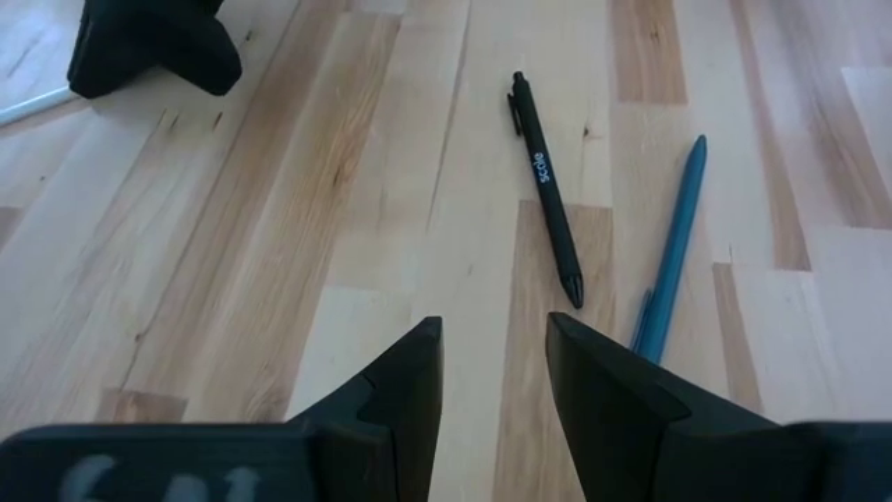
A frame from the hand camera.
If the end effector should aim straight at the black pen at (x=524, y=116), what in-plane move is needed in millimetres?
Right by 30 mm and up by 42 mm
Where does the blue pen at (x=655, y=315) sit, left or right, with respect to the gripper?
Right
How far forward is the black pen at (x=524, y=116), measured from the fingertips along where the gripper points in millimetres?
Approx. 164 mm
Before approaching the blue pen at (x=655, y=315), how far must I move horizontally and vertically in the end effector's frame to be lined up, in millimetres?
Right by 77 mm and down by 35 mm
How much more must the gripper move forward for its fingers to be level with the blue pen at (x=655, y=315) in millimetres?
Approx. 76 mm
